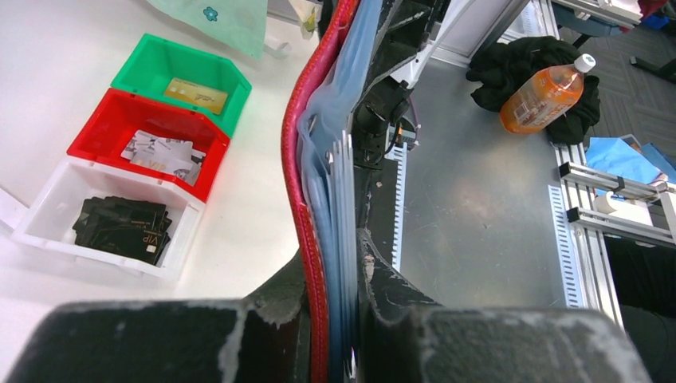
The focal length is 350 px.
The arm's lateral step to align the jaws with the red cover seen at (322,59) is 0.003 m to the left.
